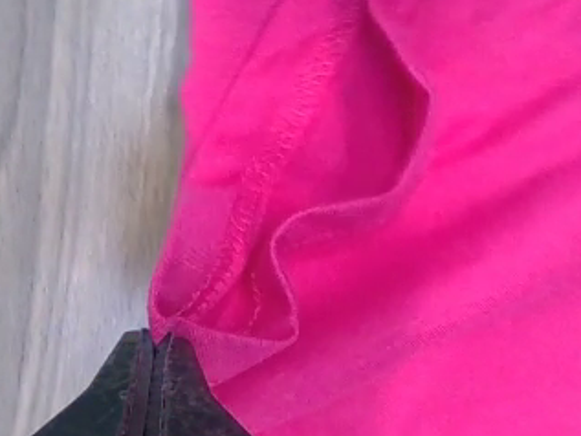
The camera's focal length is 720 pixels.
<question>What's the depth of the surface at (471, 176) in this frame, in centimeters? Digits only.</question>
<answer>19.7</answer>
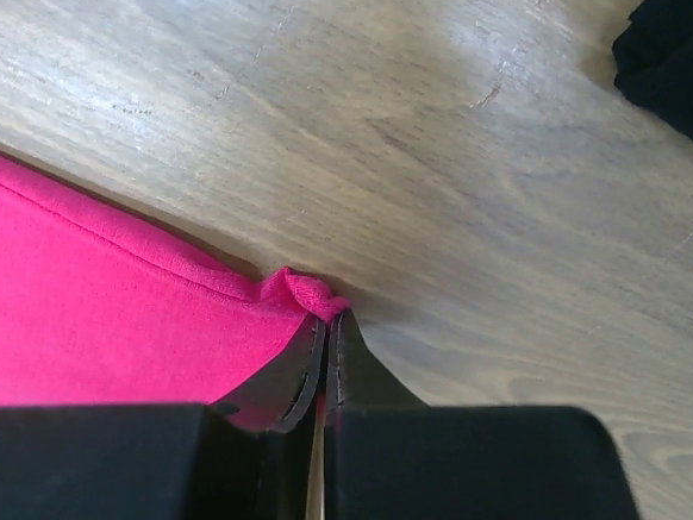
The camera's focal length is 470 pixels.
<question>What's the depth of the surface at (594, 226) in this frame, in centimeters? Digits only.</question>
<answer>13.2</answer>
